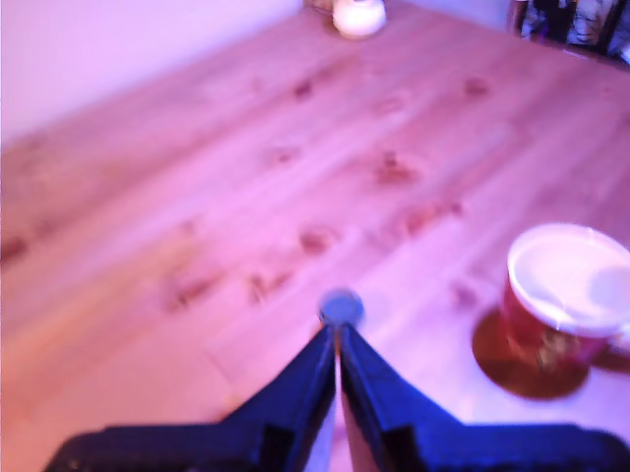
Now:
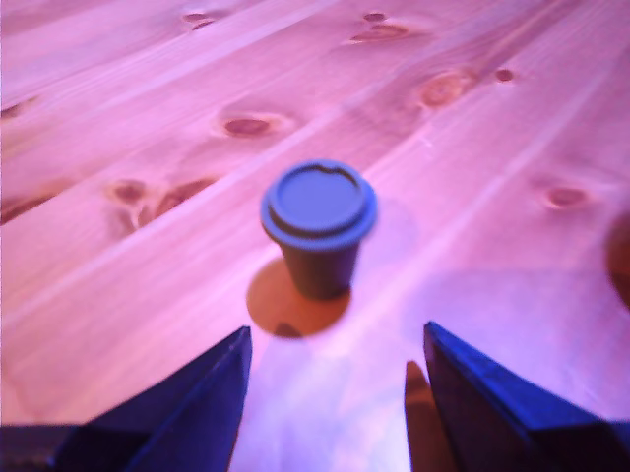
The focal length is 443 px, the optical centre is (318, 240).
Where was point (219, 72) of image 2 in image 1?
[296, 199]
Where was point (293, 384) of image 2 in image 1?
hidden
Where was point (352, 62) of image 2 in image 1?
[371, 194]
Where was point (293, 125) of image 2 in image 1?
[335, 240]
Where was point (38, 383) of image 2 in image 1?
[229, 368]
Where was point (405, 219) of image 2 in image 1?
[384, 302]
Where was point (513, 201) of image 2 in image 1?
[438, 294]
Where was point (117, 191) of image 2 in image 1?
[249, 278]
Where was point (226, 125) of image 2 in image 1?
[300, 238]
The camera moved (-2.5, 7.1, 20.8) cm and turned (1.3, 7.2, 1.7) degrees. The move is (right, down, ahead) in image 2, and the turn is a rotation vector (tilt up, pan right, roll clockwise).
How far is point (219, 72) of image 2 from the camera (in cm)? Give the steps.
Same point in image 1: (296, 199)
Lens distortion: small
Corrected for the turn = (296, 199) rotated by (-1.3, -7.2, -1.7) degrees = (239, 210)
Disparity in y = 210 - 72 = 138 px
Pixels from centre = 210 - 240 = -30 px
Depth = (focal length * move down - pixels from centre * move ahead) / disparity = (443 * 7.1 - (-30) * 20.8) / 138 = (3145.3 - (-624)) / 138 = 3769.3 / 138 = 27.3 cm
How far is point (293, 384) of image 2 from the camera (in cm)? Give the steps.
Same point in image 1: hidden, so can't triangulate
Depth ≈ 13.8 cm
